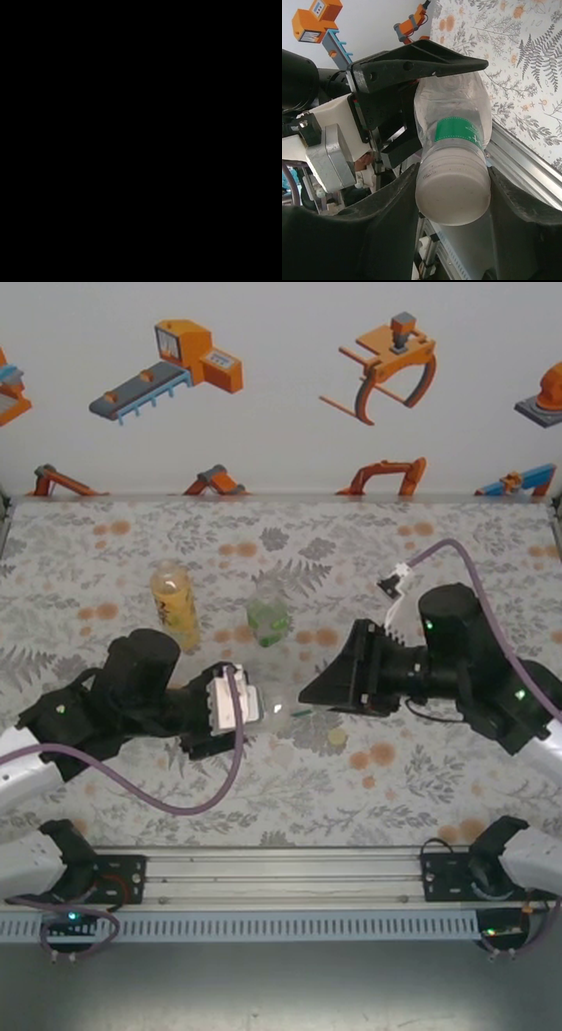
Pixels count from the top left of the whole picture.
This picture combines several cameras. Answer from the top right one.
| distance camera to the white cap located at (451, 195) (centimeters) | 11.5 |
